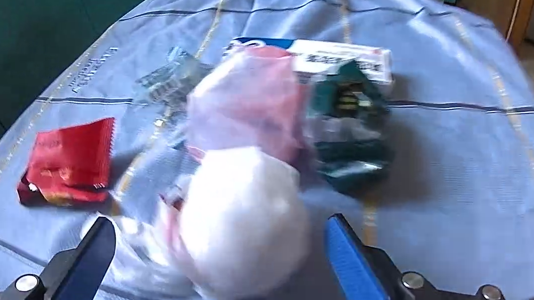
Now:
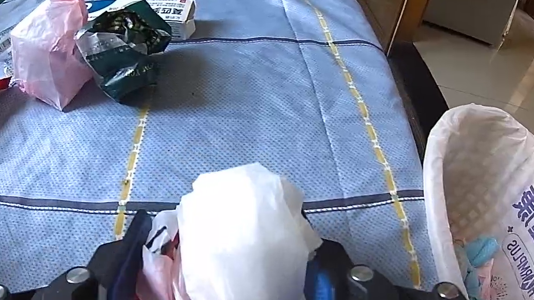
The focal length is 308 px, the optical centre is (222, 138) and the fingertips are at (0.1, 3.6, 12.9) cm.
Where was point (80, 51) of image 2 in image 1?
[307, 135]
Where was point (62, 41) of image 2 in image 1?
[275, 114]
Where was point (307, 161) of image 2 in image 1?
[512, 262]
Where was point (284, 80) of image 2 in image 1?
[486, 162]
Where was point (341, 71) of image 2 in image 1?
[524, 148]
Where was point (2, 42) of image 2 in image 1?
[157, 88]
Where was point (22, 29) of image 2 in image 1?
[208, 89]
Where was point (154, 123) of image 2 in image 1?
[384, 223]
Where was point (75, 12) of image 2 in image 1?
[285, 74]
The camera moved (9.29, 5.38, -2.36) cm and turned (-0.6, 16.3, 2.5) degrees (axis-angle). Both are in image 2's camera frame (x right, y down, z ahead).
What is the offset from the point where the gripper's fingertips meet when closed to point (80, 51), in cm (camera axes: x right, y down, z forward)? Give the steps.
Match in image 1: (307, 135)
Lens distortion: too large to triangulate
Estimated depth ≈ 18.3 cm
Right of the camera ≈ -9.4 cm
Down from the camera ≈ -5.7 cm
From the fingertips = (right, down, depth) − fingertips = (-9.4, -5.7, 18.3) − (0.1, 3.6, 12.9) = (-9.5, -9.3, 5.4) cm
Between the fingers? no
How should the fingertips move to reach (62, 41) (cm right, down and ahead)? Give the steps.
Match in image 1: (275, 114)
Lens distortion: too large to triangulate
Estimated depth ≈ 18.4 cm
Right of the camera ≈ -11.0 cm
Down from the camera ≈ -6.7 cm
From the fingertips = (right, down, depth) − fingertips = (-11.0, -6.7, 18.4) − (0.1, 3.6, 12.9) = (-11.1, -10.3, 5.5) cm
Between the fingers? no
